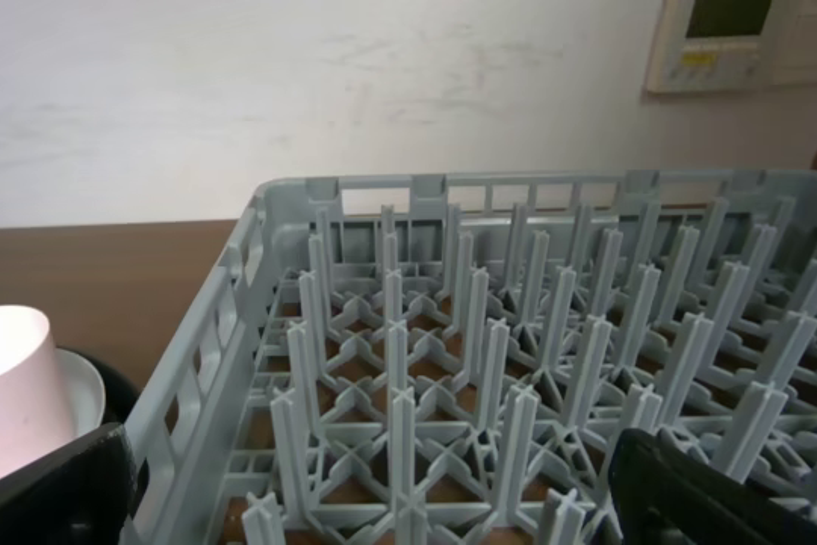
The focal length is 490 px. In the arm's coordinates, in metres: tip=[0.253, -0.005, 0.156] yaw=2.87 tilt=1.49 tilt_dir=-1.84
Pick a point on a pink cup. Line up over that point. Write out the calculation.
Pink cup: at (11, 401)
Where the gripper would land: below the picture
Error right in the picture ≈ -0.184 m
Error up in the picture ≈ 0.115 m
Picture right, in the arm's axes = (cos(yaw), sin(yaw)) = (cos(2.87), sin(2.87)) = (-0.963, 0.268)
Picture up, in the arm's axes = (-sin(yaw), cos(yaw)) = (-0.268, -0.963)
Move = error right · picture right + error up · picture up = -0.184 · (-0.963, 0.268) + 0.115 · (-0.268, -0.963) = (0.146, -0.160) m
Goal = tip + move = (0.253, -0.005) + (0.146, -0.160) = (0.399, -0.165) m
Length of the move = √(0.146² + (-0.160)²) = 0.217 m
Lined up to begin with (within 0.02 m)? 0.217 ≥ 0.02, so no
